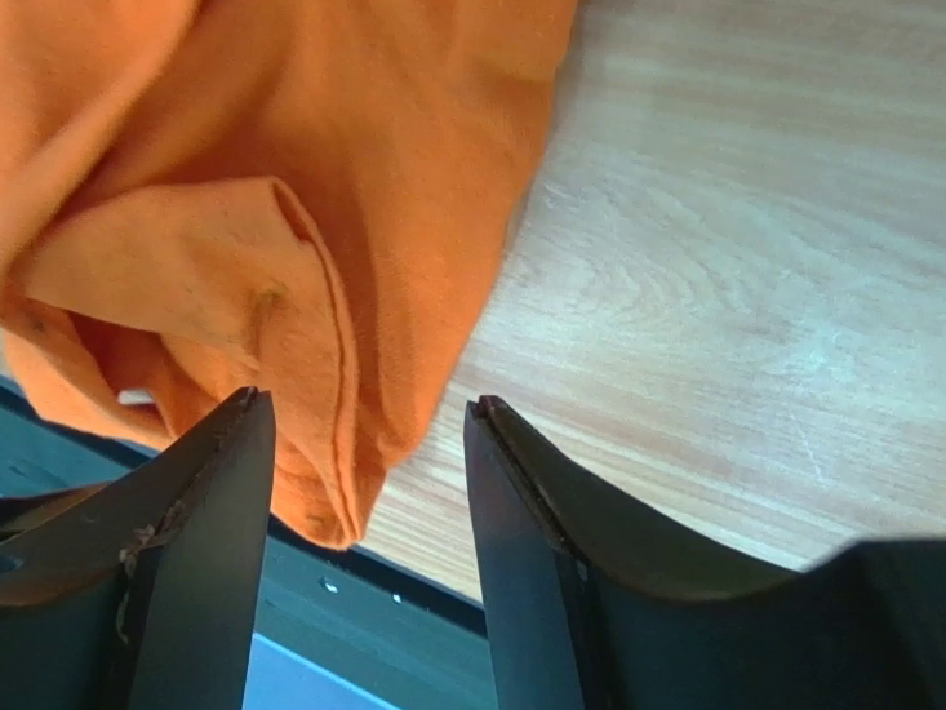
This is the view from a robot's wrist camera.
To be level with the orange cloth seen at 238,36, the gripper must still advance 5.5 centimeters.
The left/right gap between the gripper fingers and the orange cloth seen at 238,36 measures 2.4 centimeters to the left.
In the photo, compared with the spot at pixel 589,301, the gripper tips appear lower.
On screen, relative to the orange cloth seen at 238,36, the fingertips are lower.
